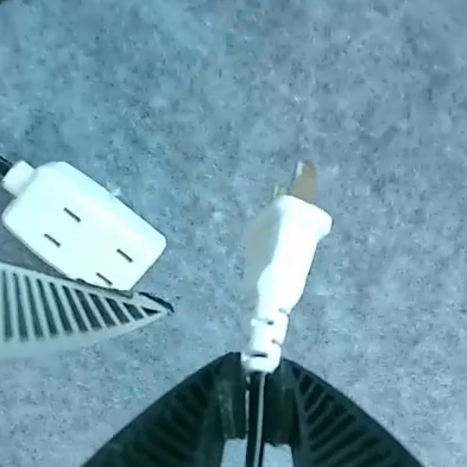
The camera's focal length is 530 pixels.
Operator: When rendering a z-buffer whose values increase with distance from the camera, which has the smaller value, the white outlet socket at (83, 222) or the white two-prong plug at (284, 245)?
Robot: the white two-prong plug
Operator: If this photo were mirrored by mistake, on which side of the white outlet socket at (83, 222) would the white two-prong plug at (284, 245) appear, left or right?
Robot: left
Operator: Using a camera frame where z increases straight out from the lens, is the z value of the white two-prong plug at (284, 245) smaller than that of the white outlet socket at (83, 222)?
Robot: yes
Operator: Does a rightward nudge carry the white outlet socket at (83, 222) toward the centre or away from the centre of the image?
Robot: toward the centre
